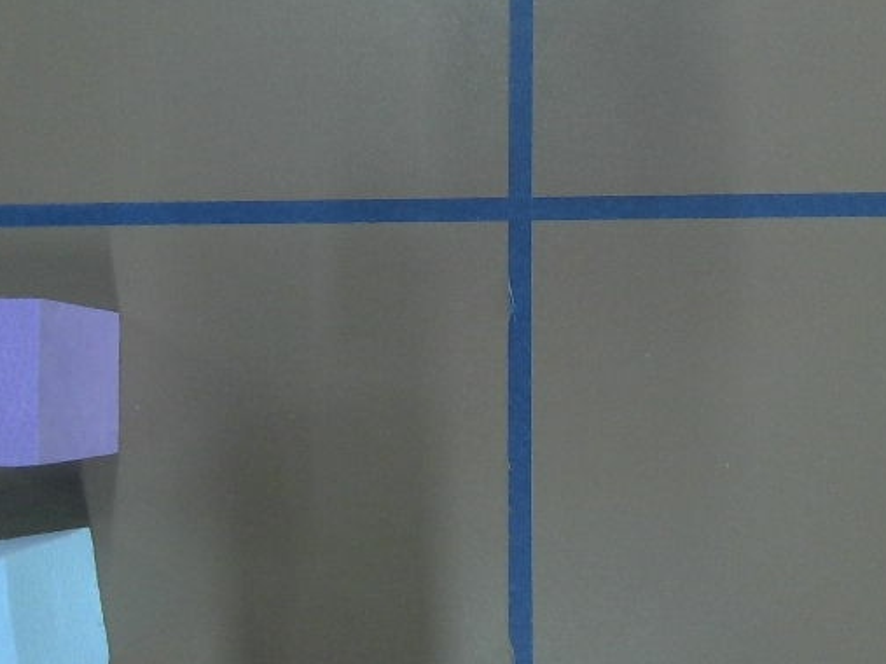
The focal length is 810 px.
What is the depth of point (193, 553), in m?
0.347
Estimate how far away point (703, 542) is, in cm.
33.6
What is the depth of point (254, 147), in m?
0.352
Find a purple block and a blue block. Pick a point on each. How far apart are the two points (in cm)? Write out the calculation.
Purple block: at (9, 381), depth ~ 29.2 cm
Blue block: at (0, 628), depth ~ 28.6 cm
Difference across the image ~ 8.8 cm
Depth difference = 29.2 - 28.6 = 0.6 cm
Distance = sqrt(difference across the image**2 + depth difference**2) = sqrt(8.8**2 + 0.6**2) = 8.8 cm
